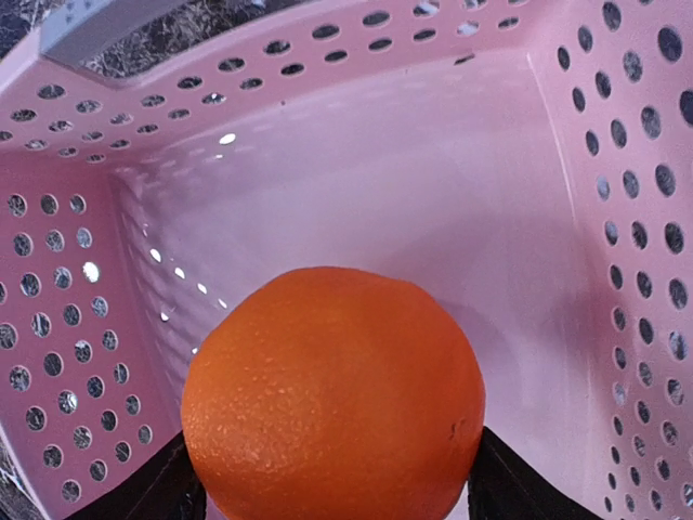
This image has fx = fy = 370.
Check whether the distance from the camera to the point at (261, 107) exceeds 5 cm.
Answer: yes
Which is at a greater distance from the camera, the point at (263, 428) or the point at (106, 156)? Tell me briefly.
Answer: The point at (106, 156) is more distant.
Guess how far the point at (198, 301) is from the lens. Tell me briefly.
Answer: Maybe 14.6 cm.
